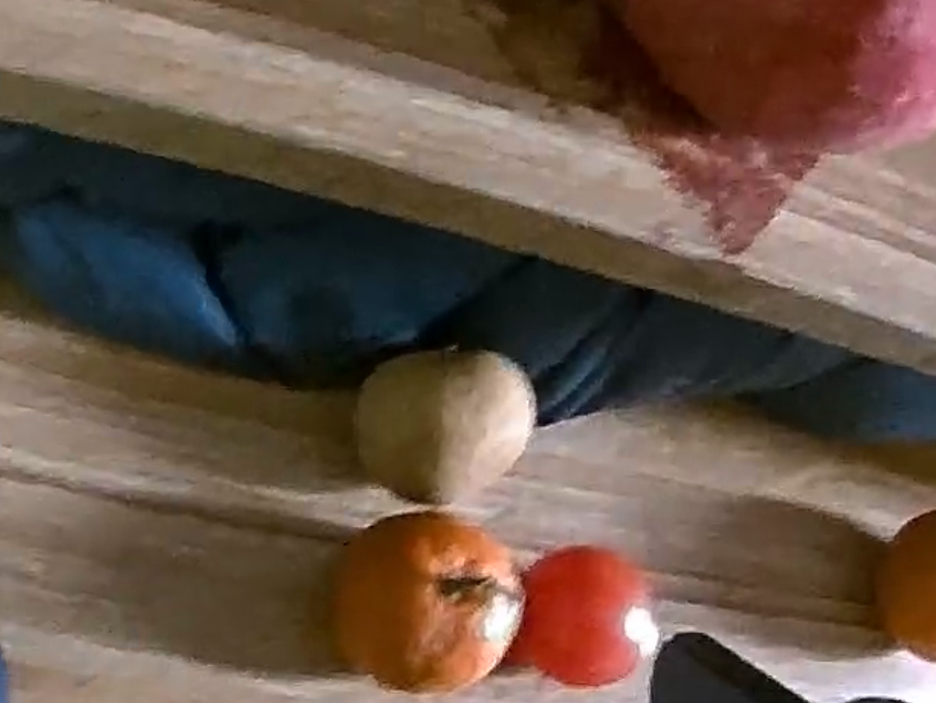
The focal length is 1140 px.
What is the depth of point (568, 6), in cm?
16.2
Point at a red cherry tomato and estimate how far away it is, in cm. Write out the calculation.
Pixel: (587, 598)
Opposite edges: (577, 685), (602, 548)
Apparent size = √((602 - 577)² + (685 - 548)²) = 139 px
Real size ≈ 2.4 cm
Distance from the camera = focal length · real size / apparent size = 1140 · 2.4 / 139 = 19.7 cm
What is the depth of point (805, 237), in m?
0.162
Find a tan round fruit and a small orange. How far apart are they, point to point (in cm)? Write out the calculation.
Tan round fruit: pixel (442, 425), depth ≈ 18.3 cm
Small orange: pixel (425, 612), depth ≈ 17.0 cm
Gap in the image plane ≈ 2.8 cm
Depth gap = 18.3 - 17.0 = 1.3 cm
Distance = √(gap in the image plane² + depth gap²) = √(2.8² + 1.3²) = 3.1 cm
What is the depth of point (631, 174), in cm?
15.5
